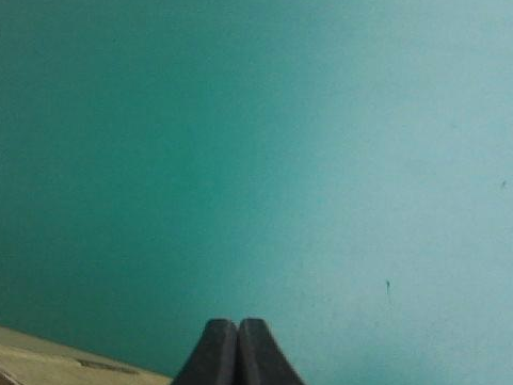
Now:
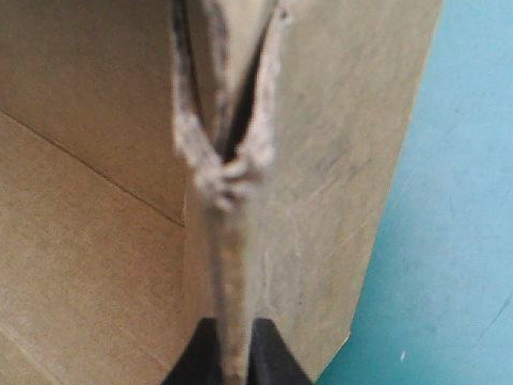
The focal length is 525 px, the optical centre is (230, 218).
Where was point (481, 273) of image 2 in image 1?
out of view
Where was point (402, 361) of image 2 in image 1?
out of view
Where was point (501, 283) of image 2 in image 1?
out of view
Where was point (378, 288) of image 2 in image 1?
out of view
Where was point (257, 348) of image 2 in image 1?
on the gripper
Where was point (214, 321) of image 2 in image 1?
on the gripper
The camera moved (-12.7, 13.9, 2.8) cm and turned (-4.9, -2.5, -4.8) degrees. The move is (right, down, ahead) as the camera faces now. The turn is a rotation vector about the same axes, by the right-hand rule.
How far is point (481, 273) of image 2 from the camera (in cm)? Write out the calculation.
In image 1: out of view, so can't triangulate
Estimated depth ≈ 26.6 cm
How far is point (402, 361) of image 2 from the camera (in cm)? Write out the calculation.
In image 1: out of view, so can't triangulate
Estimated depth ≈ 26.5 cm
